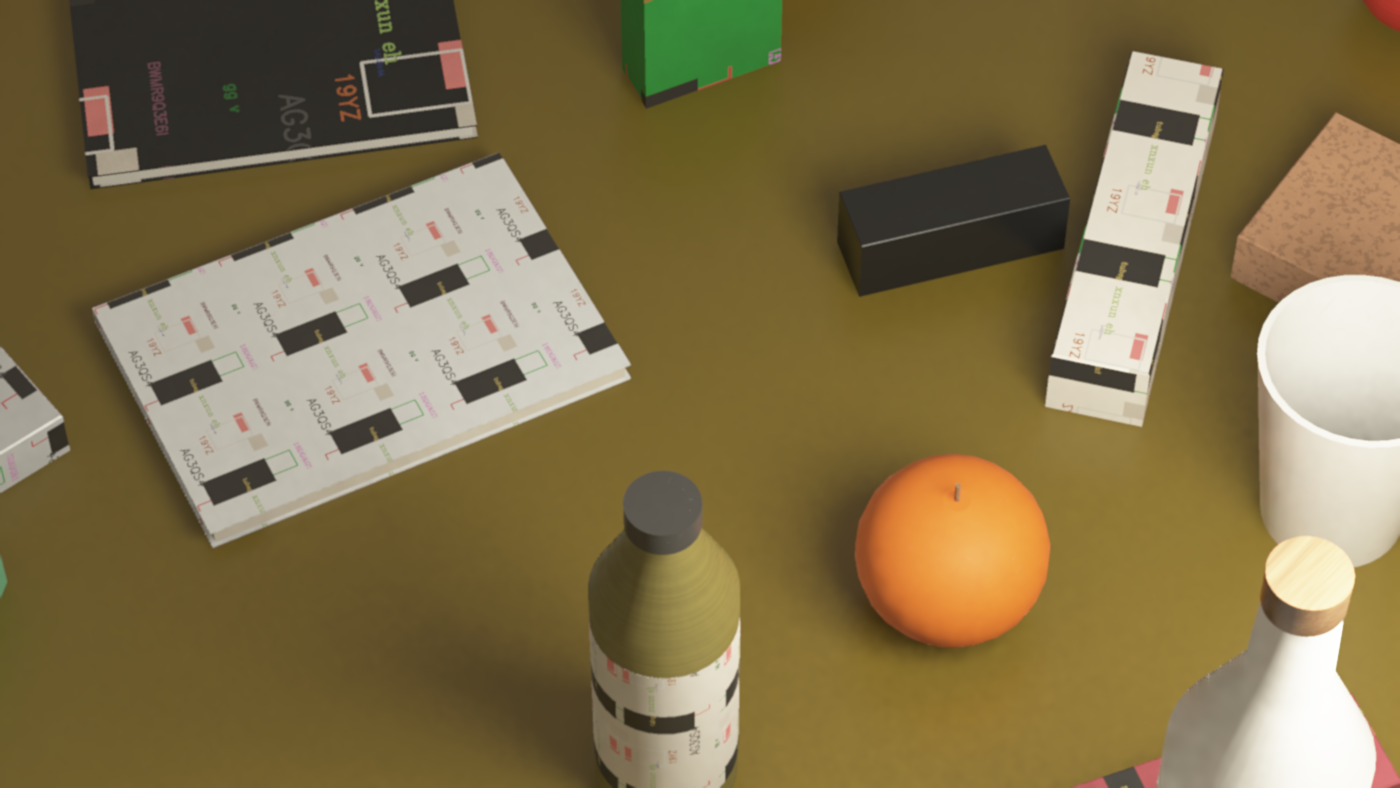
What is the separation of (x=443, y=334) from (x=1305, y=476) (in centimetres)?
39.1

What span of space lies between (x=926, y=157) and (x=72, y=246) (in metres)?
0.398

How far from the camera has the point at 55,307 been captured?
177.5cm

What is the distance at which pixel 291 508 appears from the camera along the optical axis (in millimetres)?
1705

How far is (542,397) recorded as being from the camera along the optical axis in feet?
5.678

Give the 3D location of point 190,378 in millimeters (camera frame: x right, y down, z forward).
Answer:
(-226, -7, 1737)

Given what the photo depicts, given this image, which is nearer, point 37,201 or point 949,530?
point 949,530

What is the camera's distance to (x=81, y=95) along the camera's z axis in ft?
6.029

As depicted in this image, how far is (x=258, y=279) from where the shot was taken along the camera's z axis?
5.808 feet

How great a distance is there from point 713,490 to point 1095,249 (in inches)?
8.01

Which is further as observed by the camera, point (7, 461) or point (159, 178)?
point (159, 178)

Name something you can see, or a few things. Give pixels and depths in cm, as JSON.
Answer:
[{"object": "cup", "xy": [1342, 393], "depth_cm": 169.5}, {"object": "bottle", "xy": [664, 645], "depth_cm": 150.6}]

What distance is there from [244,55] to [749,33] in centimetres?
24.0

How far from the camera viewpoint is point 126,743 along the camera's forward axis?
1638mm

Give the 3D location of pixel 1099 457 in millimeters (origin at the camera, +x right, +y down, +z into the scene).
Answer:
(176, 28, 1725)

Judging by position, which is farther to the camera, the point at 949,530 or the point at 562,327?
the point at 562,327

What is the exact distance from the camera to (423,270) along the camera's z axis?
1.773m

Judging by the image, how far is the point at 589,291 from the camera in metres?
1.780
